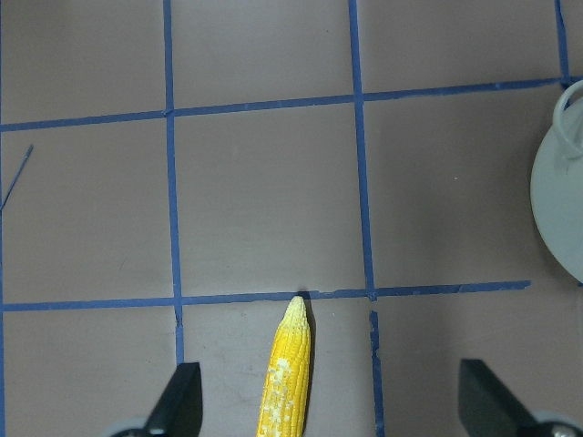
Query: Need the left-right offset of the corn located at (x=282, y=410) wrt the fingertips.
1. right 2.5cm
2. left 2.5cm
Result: 2.
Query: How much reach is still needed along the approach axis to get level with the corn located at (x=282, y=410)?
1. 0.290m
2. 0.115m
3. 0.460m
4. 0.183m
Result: 1.
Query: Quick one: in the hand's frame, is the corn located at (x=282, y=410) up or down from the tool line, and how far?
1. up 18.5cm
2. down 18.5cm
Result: 2.
